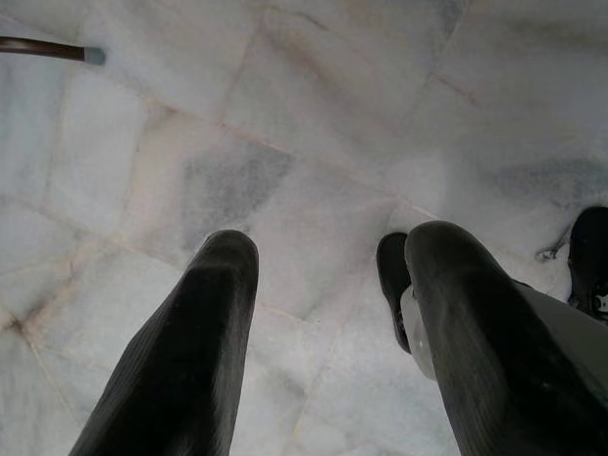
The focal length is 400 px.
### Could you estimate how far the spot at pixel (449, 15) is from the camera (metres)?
Looks like 0.604 m.

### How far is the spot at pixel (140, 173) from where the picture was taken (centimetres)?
It's about 68.7 cm away.

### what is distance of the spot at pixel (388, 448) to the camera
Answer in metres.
0.668 m from the camera.

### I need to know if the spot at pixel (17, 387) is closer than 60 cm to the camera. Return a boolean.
false

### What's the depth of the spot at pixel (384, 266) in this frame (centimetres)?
It's roughly 60.5 cm from the lens.

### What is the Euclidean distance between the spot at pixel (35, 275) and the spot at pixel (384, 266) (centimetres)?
My estimate is 62.3 cm.

